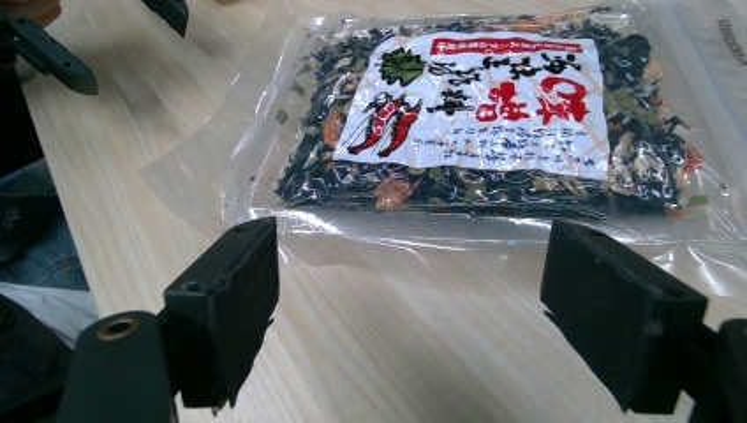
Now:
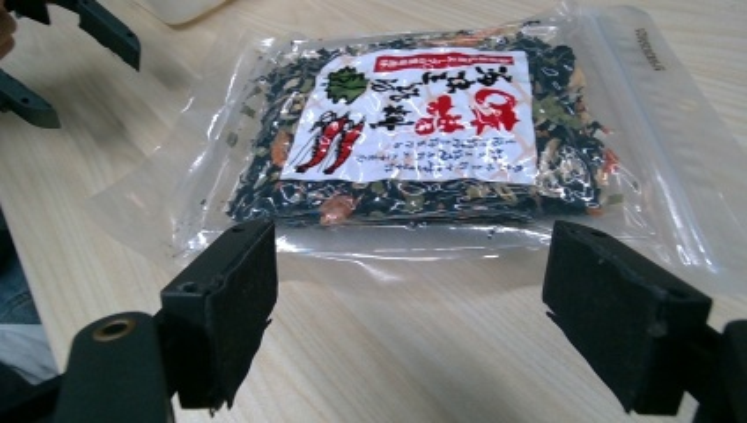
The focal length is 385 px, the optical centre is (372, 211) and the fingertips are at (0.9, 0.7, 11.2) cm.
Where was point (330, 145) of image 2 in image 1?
[385, 127]
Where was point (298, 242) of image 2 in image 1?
[351, 225]
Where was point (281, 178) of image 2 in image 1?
[333, 159]
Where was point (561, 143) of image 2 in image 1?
[635, 138]
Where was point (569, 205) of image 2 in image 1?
[645, 203]
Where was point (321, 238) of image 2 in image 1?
[375, 223]
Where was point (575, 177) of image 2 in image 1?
[651, 174]
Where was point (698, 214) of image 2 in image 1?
out of view
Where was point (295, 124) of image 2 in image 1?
[347, 104]
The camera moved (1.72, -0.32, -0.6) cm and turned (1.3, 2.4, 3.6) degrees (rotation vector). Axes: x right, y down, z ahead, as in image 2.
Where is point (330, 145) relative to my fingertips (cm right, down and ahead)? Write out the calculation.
Match in image 1: (385, 127)
Lens distortion: small
Without the rotation = (385, 127) rotated by (-1.3, -2.4, -3.6) degrees = (364, 136)
Disparity in x = 364 - 330 = 34 px
Pixels from centre = 364 - 372 = -8 px
Depth = (focal length · move right - pixels from centre · move ahead) / disparity = (385 · 1.72 - (-8) · (-0.6)) / 34 = (662.2 - 4.8) / 34 = 657.4 / 34 = 19.3 cm
Right of the camera = (x - centre x) · depth / focal length = (330 - 372) · 19.3 / 385 = -2.1 cm
Down from the camera = (y - centre y) · depth / focal length = (145 - 211) · 19.3 / 385 = -3.3 cm
From the fingertips = (right, down, depth) - fingertips = (-2.1, -3.3, 19.3) - (0.9, 0.7, 11.2) = (-3.0, -4.0, 8.1) cm
Between the fingers? no
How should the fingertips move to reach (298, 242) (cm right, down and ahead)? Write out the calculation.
Match in image 1: (351, 225)
Lens distortion: small
Without the rotation = (351, 225) rotated by (-1.3, -2.4, -3.6) degrees = (336, 236)
Disparity in x = 336 - 298 = 38 px
Pixels from centre = 336 - 372 = -36 px
Depth = (focal length · move right - pixels from centre · move ahead) / disparity = (385 · 1.72 - (-36) · (-0.6)) / 38 = (662.2 - 21.6) / 38 = 640.6 / 38 = 16.9 cm
Right of the camera = (x - centre x) · depth / focal length = (298 - 372) · 16.9 / 385 = -3.2 cm
Down from the camera = (y - centre y) · depth / focal length = (242 - 211) · 16.9 / 385 = 1.4 cm
From the fingertips = (right, down, depth) - fingertips = (-3.2, 1.4, 16.9) - (0.9, 0.7, 11.2) = (-4.1, 0.7, 5.7) cm
Between the fingers? no
